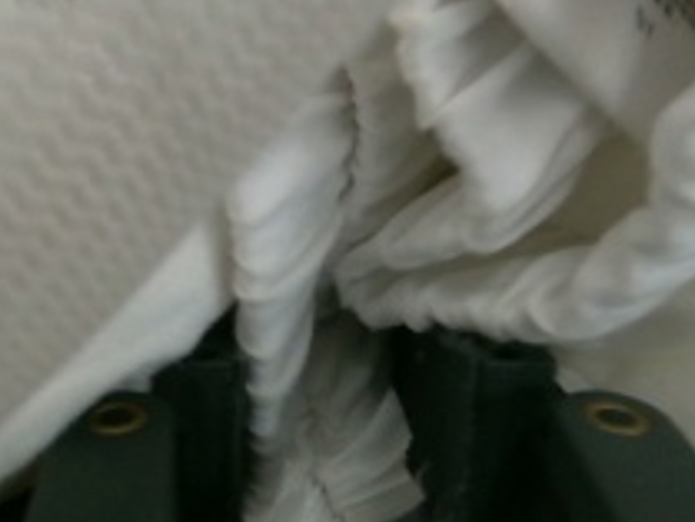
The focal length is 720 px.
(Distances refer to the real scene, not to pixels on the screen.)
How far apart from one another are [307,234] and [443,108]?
2.0cm

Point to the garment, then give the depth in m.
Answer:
(307,267), 0.081 m

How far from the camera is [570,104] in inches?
3.28

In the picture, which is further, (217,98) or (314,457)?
(314,457)

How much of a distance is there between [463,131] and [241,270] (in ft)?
0.093

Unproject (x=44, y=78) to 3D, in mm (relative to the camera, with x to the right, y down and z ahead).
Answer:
(-25, -15, 58)

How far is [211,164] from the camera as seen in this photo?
6.6 centimetres

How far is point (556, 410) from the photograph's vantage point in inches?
3.04

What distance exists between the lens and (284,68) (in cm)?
6.4

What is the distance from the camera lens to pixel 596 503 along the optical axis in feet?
0.214

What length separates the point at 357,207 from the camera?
0.280ft

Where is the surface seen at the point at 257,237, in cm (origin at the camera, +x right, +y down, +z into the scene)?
(-0.9, -0.2, 7.5)

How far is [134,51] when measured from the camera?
0.060 m

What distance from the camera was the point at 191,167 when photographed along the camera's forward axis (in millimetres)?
65

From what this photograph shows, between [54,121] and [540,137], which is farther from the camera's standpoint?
[540,137]

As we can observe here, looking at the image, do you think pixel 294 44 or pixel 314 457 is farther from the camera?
pixel 314 457

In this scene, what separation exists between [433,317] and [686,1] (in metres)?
0.044
